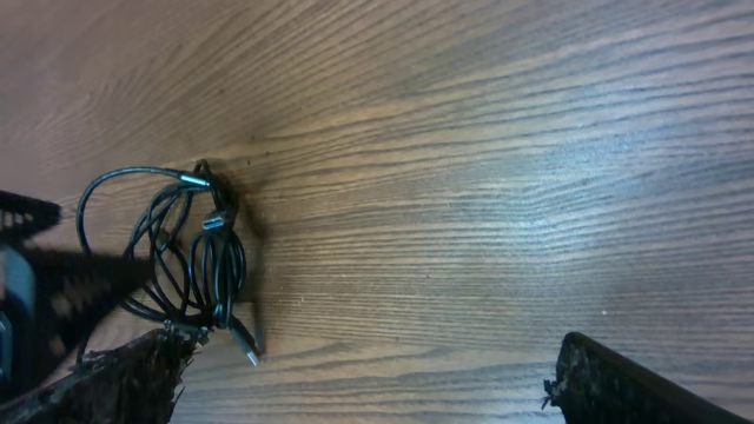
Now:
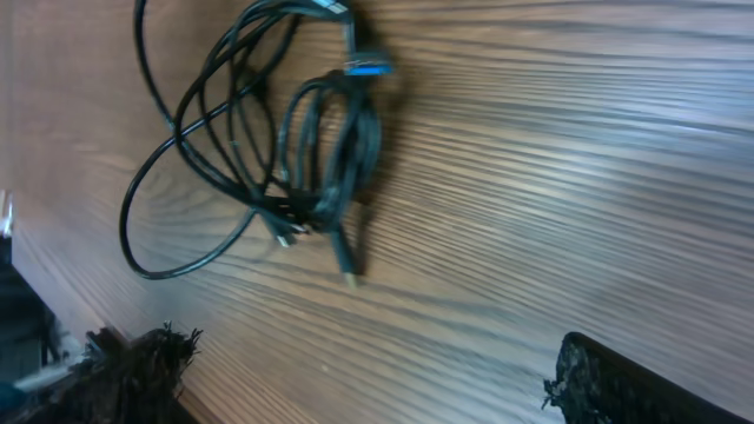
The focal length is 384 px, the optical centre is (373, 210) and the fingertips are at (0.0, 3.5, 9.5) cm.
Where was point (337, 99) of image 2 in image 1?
[217, 239]
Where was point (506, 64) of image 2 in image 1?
[306, 196]
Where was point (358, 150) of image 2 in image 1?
[233, 268]
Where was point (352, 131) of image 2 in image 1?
[226, 257]
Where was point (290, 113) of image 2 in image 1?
[193, 255]
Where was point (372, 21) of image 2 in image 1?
[233, 187]
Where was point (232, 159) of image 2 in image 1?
[159, 297]
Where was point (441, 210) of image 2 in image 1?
[296, 291]
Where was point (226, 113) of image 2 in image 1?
[151, 267]
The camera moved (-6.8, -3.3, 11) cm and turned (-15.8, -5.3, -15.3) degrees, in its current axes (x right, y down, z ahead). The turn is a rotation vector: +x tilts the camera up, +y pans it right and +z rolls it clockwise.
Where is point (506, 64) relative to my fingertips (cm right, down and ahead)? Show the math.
Same point in image 1: (306, 196)
Lens distortion: small
Without the rotation = (306, 196) rotated by (15.8, 5.3, 15.3) degrees = (360, 74)
Shift in x = 360 − 506 = -146 px
Pixels from centre = 360 − 373 = -13 px
Depth = (focal length × move right − pixels from centre × move ahead) / shift = (384 × (-6.8) − (-13) × 11) / (-146) = (-2611.2 − (-143)) / (-146) = -2468.2 / (-146) = 16.9 cm
Right of the camera = (x − centre x) × depth / focal length = (506 − 373) × 16.9 / 384 = 5.9 cm
Down from the camera = (y − centre y) × depth / focal length = (64 − 210) × 16.9 / 384 = -6.4 cm
Offset = (right, down, depth) − fingertips = (5.9, -6.4, 16.9) − (0.0, 3.5, 9.5) = (5.9, -9.9, 7.4) cm
If I closed now, would that point be between the fingertips? no
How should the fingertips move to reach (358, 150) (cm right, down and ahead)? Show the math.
Same point in image 1: (233, 268)
Lens distortion: small
Without the rotation = (233, 268) rotated by (15.8, 5.3, 15.3) degrees = (275, 129)
Shift in x = 275 − 358 = -83 px
Pixels from centre = 275 − 373 = -98 px
Depth = (focal length × move right − pixels from centre × move ahead) / shift = (384 × (-6.8) − (-98) × 11) / (-83) = (-2611.2 − (-1078)) / (-83) = -1533.2 / (-83) = 18.5 cm
Right of the camera = (x − centre x) × depth / focal length = (358 − 373) × 18.5 / 384 = -0.7 cm
Down from the camera = (y − centre y) × depth / focal length = (150 − 210) × 18.5 / 384 = -2.9 cm
Offset = (right, down, depth) − fingertips = (-0.7, -2.9, 18.5) − (0.0, 3.5, 9.5) = (-0.7, -6.4, 9.0) cm
If I closed now, would that point be between the fingertips? no
